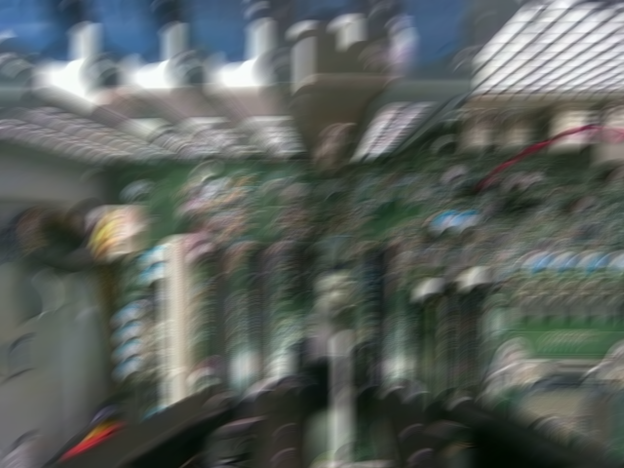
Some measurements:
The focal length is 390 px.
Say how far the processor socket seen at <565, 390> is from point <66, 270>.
23.8 cm
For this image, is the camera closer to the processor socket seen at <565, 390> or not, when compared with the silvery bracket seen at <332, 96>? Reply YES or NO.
NO
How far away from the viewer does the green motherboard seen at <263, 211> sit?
19.7 cm
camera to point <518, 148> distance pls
17.6 cm
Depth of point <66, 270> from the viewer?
14.6 cm
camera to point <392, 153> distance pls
17.4 cm
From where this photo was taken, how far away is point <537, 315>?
18.9 cm
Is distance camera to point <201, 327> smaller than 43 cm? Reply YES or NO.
YES
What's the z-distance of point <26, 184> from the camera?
14.8 cm
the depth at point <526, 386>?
19.1 cm
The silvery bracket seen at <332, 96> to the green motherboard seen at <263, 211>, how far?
10.8 cm
